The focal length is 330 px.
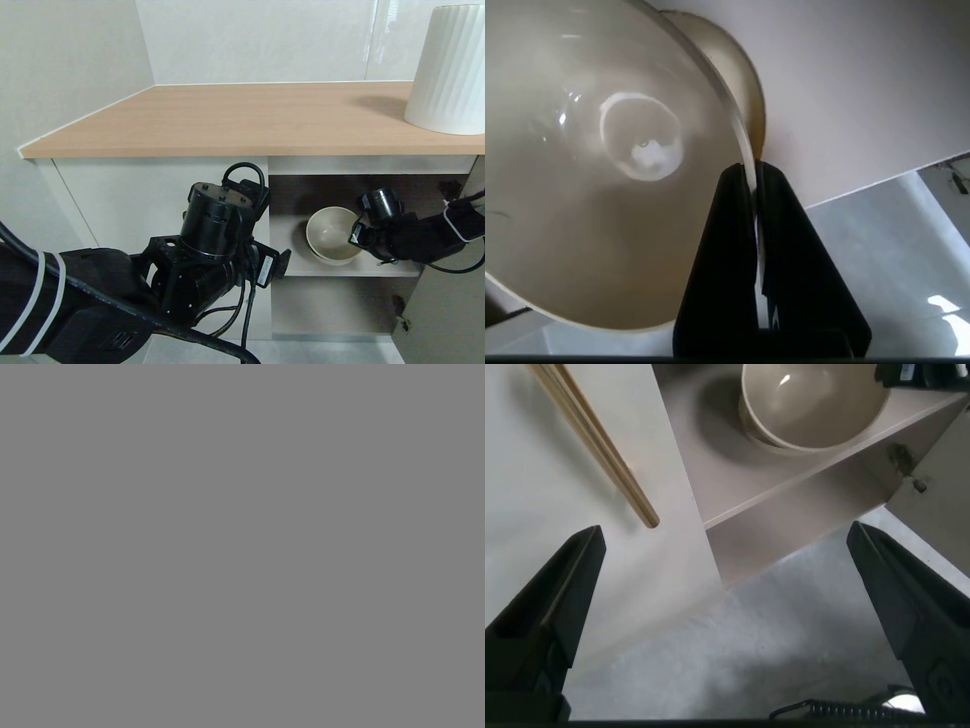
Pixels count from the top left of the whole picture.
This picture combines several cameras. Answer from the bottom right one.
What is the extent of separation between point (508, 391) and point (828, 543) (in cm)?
75.6

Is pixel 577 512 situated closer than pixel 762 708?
Yes

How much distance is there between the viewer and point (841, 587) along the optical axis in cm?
78.9

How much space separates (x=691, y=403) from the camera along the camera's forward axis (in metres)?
0.441

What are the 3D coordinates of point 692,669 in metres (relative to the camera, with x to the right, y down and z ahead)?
(-0.079, 0.279, 0.735)

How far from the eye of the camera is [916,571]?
0.328 feet

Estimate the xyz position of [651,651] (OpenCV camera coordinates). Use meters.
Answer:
(-0.173, 0.239, 0.740)

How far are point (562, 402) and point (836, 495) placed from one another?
711mm

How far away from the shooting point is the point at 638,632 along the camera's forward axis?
0.631 m

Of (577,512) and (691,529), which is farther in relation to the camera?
(691,529)

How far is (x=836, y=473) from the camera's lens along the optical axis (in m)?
0.778

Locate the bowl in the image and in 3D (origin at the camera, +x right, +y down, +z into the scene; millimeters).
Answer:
(815, 400), at (111, -183, 427)

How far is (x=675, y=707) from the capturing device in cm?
71.6

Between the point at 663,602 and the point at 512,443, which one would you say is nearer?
the point at 512,443

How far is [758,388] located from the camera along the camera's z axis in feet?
1.378

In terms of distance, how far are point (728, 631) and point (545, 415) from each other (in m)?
0.661

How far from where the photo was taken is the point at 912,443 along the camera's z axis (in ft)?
1.972

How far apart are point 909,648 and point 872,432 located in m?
0.398
